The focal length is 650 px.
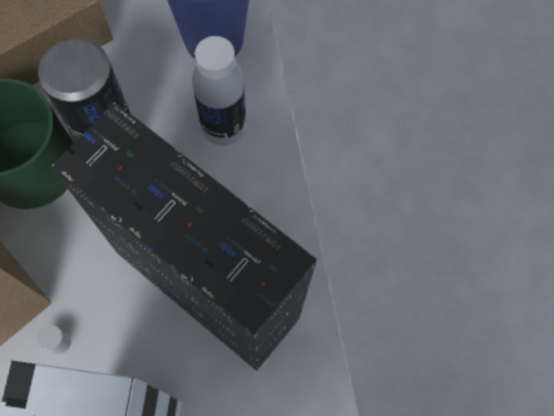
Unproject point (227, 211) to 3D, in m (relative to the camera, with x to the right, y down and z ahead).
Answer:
(-0.029, 0.002, 0.383)

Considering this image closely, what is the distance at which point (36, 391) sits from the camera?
0.33 m

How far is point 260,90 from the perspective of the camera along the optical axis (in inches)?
24.73

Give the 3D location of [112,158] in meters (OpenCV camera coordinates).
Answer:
(-0.100, -0.030, 0.393)

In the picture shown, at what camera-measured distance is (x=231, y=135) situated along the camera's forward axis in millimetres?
593

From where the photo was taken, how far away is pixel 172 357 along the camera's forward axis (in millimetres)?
540

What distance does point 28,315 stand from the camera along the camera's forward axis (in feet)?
1.75

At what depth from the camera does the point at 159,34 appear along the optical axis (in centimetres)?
64.8

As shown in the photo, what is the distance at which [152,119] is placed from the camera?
2.020 ft

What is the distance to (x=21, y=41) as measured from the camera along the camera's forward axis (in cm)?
57.1
